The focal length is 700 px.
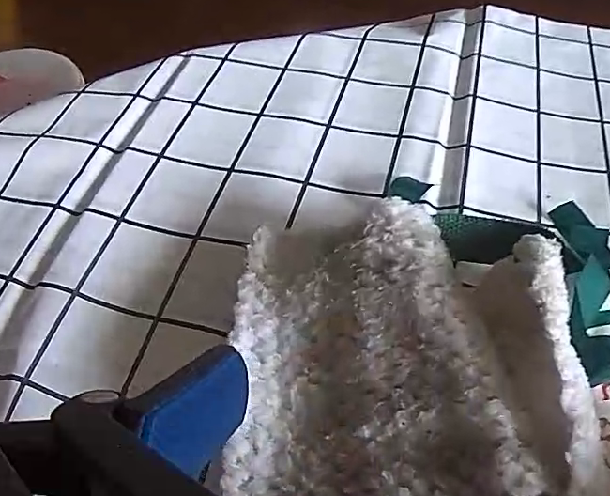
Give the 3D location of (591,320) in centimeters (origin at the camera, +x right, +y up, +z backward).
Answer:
(10.1, -2.7, -23.5)

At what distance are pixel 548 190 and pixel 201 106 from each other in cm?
19.5

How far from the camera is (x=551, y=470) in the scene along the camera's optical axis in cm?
18.7

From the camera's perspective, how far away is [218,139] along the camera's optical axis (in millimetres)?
370

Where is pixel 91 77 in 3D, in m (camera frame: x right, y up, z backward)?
(-0.439, 0.324, -1.339)

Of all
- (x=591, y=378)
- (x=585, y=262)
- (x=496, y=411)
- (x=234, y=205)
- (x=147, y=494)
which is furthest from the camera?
(x=234, y=205)

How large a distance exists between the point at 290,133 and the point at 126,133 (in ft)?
0.297

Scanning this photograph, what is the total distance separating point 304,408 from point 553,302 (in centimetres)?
8.9

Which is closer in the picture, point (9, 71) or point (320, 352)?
point (320, 352)

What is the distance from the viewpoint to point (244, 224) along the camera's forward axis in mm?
326

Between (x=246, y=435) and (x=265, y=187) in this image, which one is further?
(x=265, y=187)

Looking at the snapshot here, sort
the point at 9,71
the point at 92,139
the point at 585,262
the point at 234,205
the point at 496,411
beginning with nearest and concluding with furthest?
the point at 496,411 → the point at 585,262 → the point at 234,205 → the point at 92,139 → the point at 9,71

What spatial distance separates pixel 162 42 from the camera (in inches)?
55.74

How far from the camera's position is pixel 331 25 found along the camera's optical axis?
1.452 meters

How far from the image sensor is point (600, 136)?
374 millimetres

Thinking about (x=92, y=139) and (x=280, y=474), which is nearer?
(x=280, y=474)

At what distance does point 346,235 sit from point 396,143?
9.3 centimetres

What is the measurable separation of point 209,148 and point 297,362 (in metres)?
0.158

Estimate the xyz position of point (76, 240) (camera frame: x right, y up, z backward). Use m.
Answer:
(-0.107, 0.002, -0.316)

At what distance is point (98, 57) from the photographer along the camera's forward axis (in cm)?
138.7

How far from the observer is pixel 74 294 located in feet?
0.962

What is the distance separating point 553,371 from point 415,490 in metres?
0.056

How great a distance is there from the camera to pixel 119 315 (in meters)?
0.287
